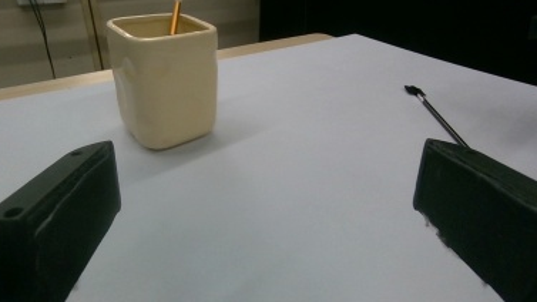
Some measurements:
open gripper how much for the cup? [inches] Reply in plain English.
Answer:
3.7 in
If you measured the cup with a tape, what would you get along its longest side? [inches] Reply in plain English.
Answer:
Around 5.3 in, longest side.
